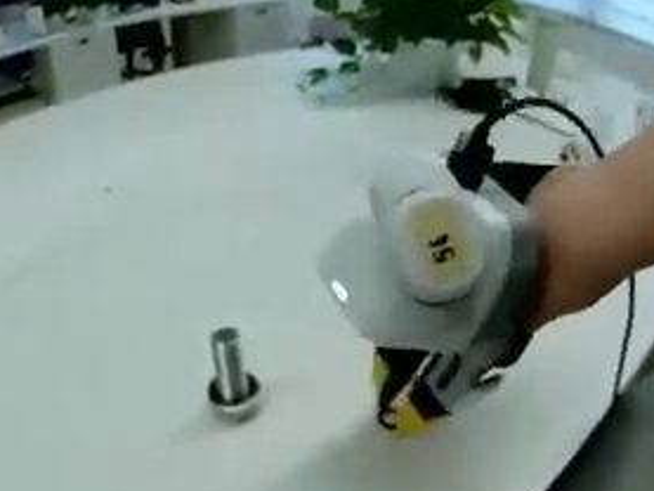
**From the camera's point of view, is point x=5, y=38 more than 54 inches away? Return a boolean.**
True

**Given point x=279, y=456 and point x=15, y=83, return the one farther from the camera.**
Point x=15, y=83.

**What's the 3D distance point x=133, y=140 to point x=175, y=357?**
20.8 inches.

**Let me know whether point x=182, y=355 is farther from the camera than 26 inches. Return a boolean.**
False

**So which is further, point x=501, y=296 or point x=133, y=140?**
Point x=133, y=140.

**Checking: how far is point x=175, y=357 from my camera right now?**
14.7 inches.

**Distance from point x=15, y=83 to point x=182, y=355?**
195.9 inches.

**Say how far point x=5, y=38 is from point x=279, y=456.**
129.4 inches.

